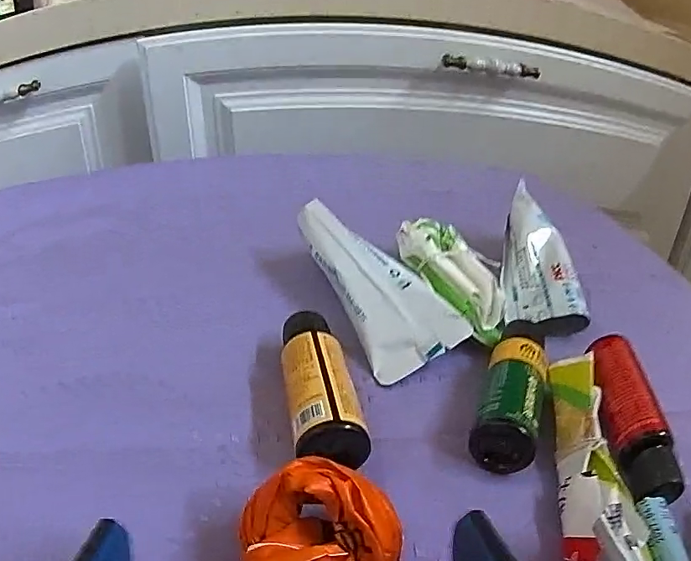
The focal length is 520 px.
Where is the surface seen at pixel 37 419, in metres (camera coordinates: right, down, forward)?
(-0.120, 0.050, 0.169)

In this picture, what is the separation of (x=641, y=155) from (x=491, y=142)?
24.3 centimetres

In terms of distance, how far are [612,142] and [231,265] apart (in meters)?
0.59

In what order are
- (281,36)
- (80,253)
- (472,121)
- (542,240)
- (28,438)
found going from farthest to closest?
(472,121)
(281,36)
(80,253)
(542,240)
(28,438)

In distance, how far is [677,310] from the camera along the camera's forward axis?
256 mm

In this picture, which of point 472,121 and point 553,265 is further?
point 472,121

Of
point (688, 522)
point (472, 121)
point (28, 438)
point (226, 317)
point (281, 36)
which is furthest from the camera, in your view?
point (472, 121)

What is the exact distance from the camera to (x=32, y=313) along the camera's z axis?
230mm

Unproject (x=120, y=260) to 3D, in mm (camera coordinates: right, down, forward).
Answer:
(-126, -15, 273)

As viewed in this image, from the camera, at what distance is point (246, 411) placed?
7.04 inches

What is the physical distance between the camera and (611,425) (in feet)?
0.55

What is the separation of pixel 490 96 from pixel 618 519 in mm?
562

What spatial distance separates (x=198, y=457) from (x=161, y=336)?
73mm

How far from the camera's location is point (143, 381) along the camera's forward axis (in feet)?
0.62

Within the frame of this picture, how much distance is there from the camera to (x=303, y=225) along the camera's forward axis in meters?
0.25

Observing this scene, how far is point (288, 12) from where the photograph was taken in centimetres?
53.8

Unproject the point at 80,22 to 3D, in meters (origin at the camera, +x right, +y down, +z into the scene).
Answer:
(-0.294, -0.327, 0.501)

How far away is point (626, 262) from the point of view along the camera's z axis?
0.30 metres

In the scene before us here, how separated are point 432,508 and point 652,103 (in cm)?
69.0

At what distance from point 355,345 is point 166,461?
0.09 m

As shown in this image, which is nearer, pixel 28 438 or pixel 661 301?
pixel 28 438

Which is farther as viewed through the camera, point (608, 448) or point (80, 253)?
point (80, 253)

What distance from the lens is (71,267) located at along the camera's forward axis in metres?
0.27
